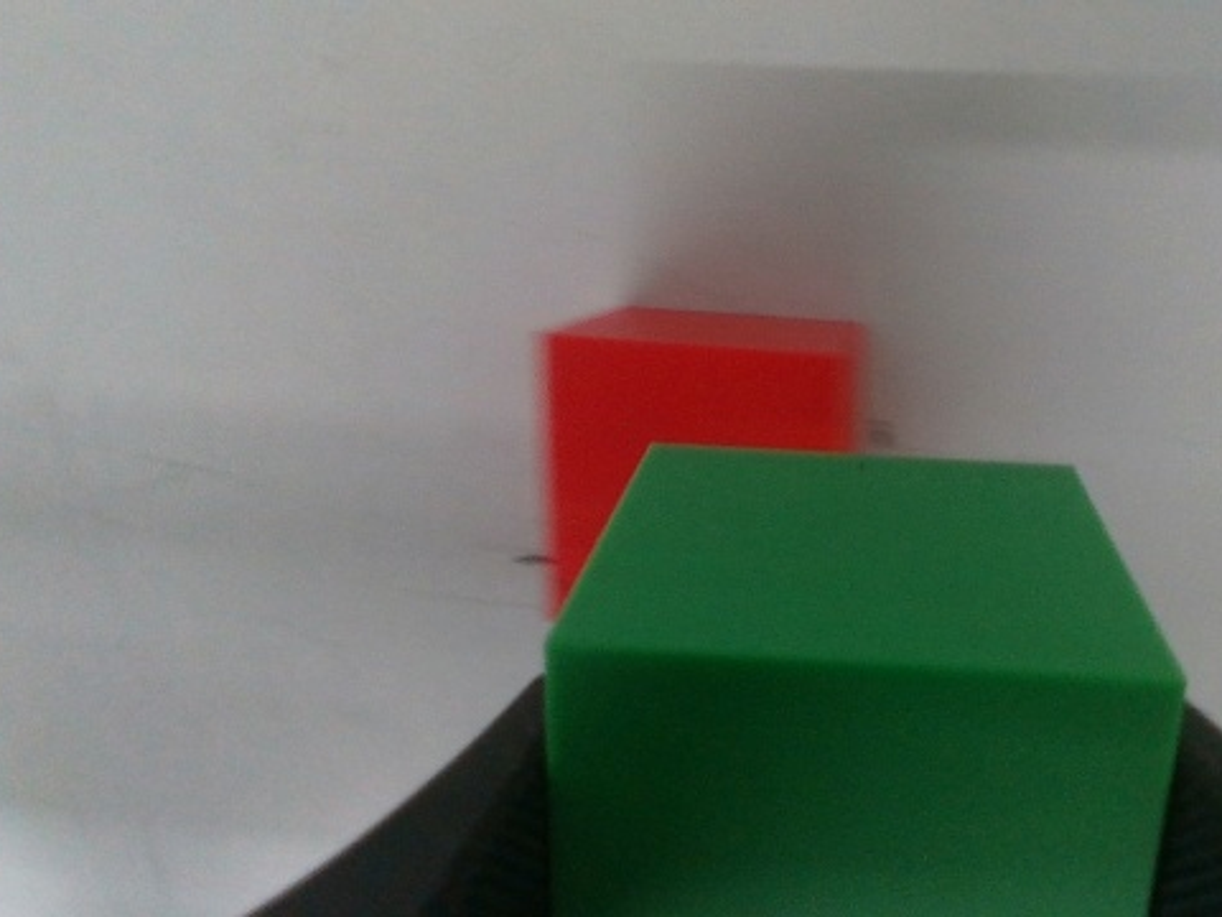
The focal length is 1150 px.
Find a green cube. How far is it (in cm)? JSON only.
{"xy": [864, 678], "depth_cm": 9.8}
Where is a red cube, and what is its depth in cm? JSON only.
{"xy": [660, 373], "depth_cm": 17.9}
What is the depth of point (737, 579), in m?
0.112
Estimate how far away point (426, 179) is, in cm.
22.9
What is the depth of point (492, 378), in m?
0.240
